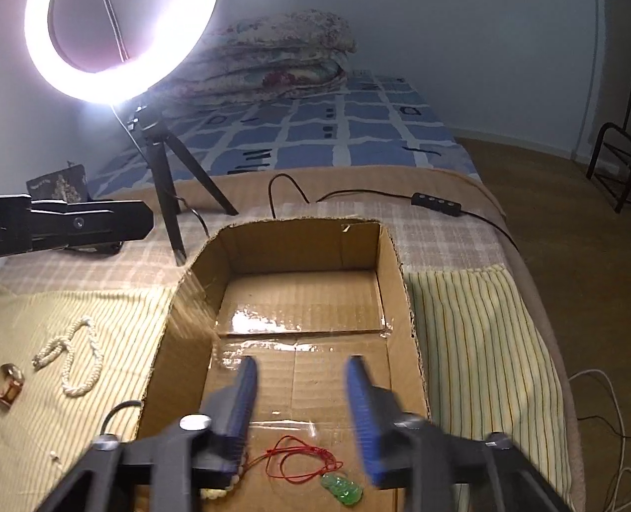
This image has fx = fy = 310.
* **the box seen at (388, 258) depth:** 25.5 centimeters
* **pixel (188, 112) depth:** 97.9 centimeters
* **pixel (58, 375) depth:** 23.7 centimeters
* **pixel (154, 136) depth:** 30.7 centimeters
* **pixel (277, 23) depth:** 76.1 centimeters
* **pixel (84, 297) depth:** 32.1 centimeters
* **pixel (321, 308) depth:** 27.5 centimeters
